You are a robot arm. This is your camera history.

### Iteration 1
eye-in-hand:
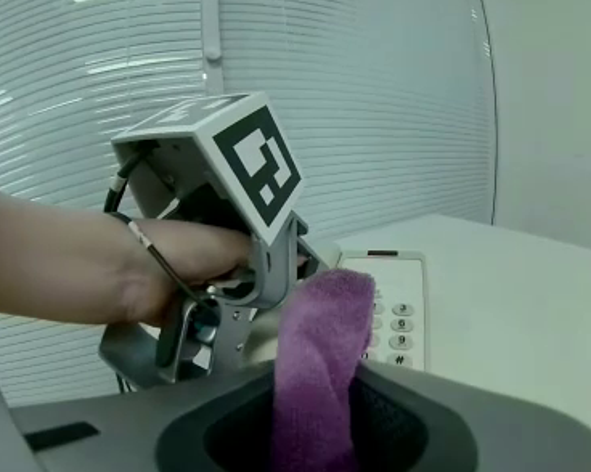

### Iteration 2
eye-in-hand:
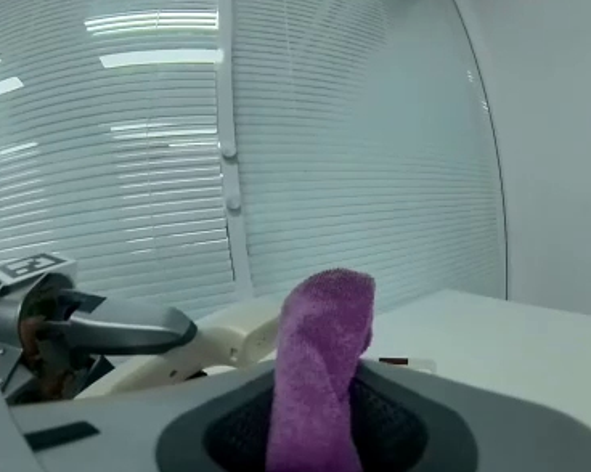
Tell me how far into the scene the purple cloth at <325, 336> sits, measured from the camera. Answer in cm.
Roughly 8.6 centimeters.
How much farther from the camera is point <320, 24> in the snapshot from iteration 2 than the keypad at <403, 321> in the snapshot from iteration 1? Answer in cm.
38.4 centimeters.
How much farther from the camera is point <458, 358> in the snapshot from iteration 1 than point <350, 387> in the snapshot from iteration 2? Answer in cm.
12.6 centimeters.
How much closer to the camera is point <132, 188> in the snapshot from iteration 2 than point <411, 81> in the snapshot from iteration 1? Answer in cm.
16.9 centimeters.
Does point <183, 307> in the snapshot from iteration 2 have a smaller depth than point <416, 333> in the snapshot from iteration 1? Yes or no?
No.
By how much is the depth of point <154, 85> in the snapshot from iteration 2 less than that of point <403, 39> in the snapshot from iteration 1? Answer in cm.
12.1 centimeters.
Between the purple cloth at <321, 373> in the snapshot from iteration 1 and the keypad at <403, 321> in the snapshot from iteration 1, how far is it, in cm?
Roughly 16.6 centimeters.
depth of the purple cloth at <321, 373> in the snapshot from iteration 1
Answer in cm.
Roughly 7.8 centimeters.
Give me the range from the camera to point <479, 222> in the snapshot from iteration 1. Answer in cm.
Roughly 91.6 centimeters.
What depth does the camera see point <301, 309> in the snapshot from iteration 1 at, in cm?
Roughly 9.6 centimeters.
